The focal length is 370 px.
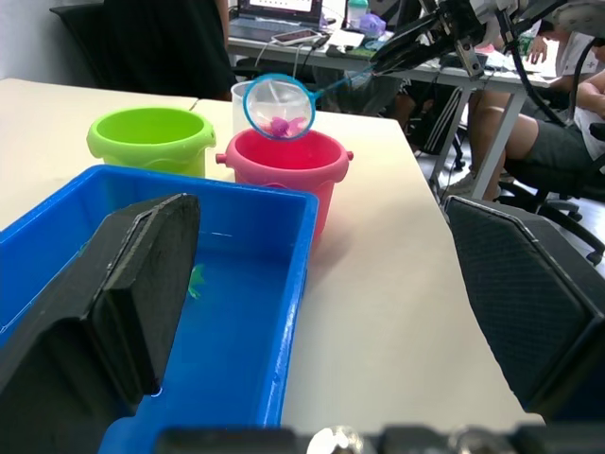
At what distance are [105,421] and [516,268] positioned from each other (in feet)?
0.259

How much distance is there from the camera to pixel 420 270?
342 millimetres

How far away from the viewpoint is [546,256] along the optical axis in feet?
0.206

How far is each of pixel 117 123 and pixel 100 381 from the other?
368mm

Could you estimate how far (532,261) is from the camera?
6.5cm

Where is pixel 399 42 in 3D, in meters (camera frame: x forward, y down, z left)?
(0.340, -0.172, -0.091)

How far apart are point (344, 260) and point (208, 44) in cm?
78.3

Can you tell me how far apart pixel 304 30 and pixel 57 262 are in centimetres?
124.0

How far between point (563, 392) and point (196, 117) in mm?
372

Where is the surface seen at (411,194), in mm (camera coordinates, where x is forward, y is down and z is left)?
(455, -41, -136)

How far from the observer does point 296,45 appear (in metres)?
1.147

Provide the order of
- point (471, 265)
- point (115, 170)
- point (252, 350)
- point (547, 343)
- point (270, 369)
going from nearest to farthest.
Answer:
point (547, 343) < point (471, 265) < point (270, 369) < point (252, 350) < point (115, 170)

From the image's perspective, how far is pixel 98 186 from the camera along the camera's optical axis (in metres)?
0.297

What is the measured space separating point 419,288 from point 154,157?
0.254 metres

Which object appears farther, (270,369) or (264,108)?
(264,108)

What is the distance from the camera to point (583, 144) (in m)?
1.264

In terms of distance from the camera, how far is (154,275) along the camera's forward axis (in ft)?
0.215

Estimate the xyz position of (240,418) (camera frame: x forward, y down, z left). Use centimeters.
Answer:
(20.3, 10.5, 3.3)

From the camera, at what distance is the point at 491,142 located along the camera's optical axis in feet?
4.043

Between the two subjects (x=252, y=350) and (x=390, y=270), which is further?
(x=390, y=270)

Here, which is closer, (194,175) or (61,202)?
(61,202)

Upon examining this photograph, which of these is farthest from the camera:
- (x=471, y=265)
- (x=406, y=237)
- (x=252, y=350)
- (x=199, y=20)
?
(x=199, y=20)

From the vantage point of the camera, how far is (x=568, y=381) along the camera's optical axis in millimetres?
61
